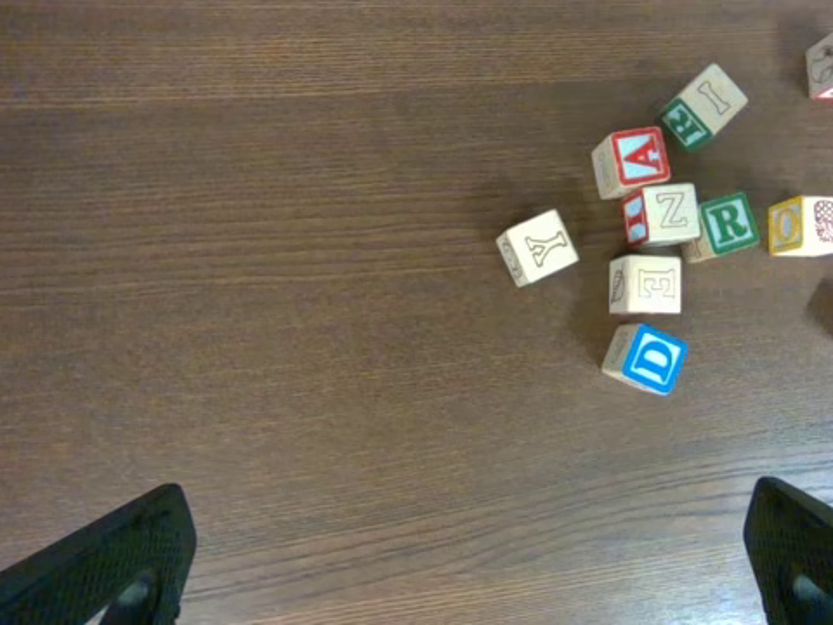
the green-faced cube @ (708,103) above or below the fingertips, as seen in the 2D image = Above
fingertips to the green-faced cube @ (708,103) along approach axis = 26.2 cm
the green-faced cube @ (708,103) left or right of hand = Right
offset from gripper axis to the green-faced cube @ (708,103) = Right by 13.2 cm and up by 4.0 cm
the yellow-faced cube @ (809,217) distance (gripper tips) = 30.7 cm
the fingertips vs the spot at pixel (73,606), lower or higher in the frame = Higher
